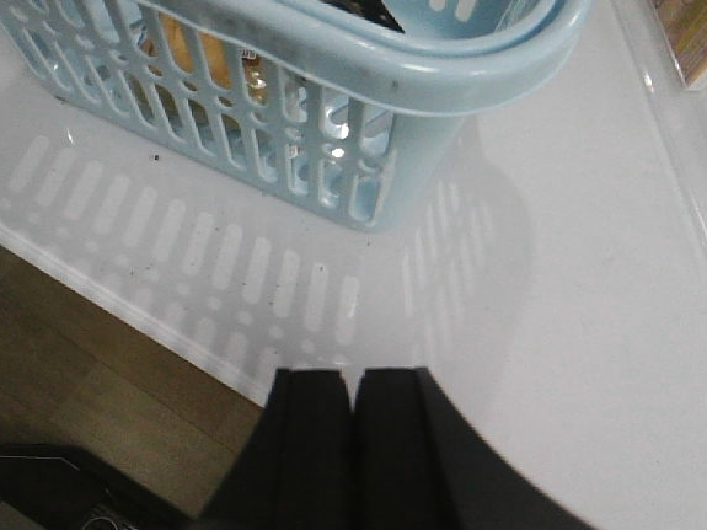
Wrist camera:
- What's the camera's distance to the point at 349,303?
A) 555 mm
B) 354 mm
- B
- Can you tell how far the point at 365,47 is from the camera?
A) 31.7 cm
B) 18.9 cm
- B
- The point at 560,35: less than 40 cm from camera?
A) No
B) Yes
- B
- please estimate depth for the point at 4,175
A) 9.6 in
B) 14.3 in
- B
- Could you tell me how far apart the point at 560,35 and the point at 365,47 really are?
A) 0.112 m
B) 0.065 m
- B
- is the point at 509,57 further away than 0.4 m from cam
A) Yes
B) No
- B
